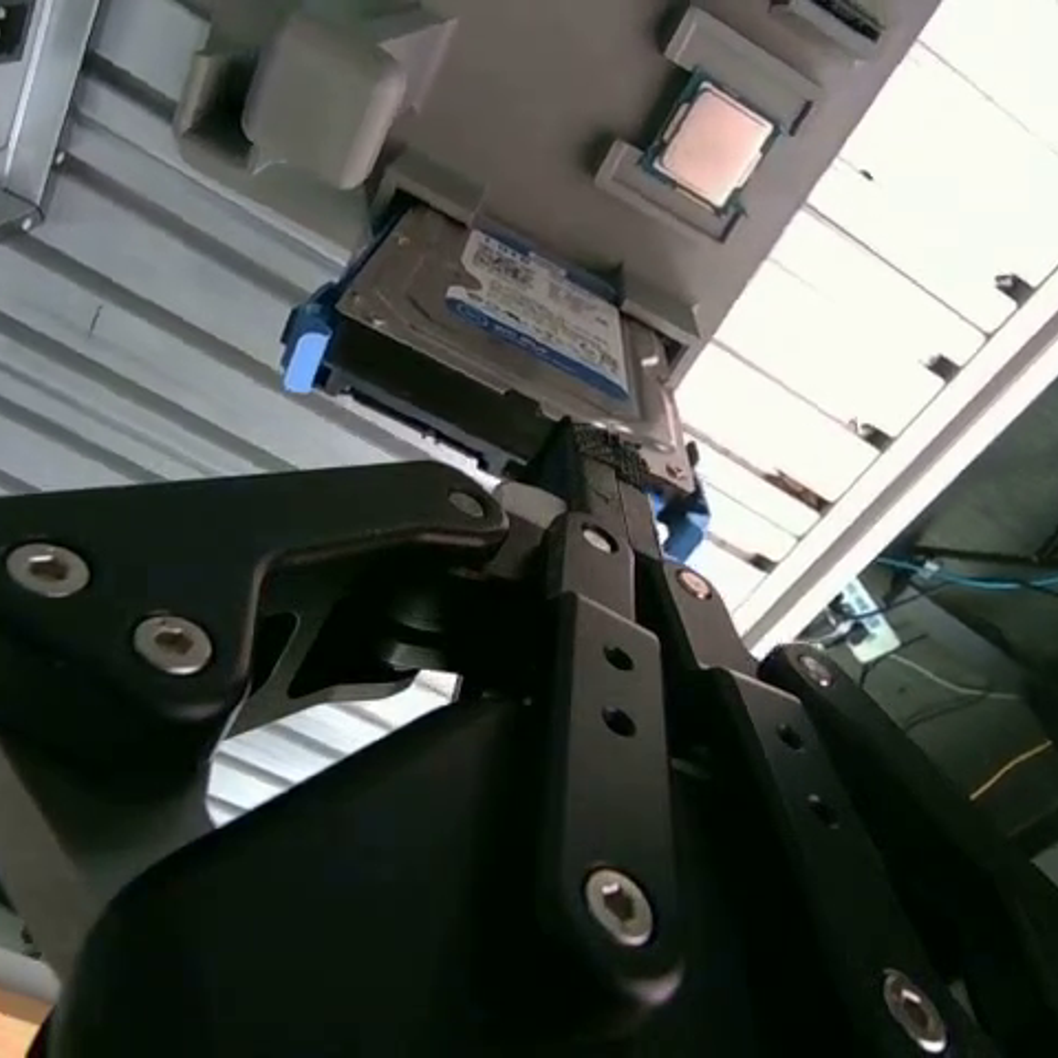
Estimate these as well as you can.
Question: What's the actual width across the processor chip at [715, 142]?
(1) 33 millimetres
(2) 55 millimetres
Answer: (1) 33 millimetres

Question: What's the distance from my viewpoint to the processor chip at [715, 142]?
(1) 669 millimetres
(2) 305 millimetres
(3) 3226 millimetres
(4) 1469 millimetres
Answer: (2) 305 millimetres

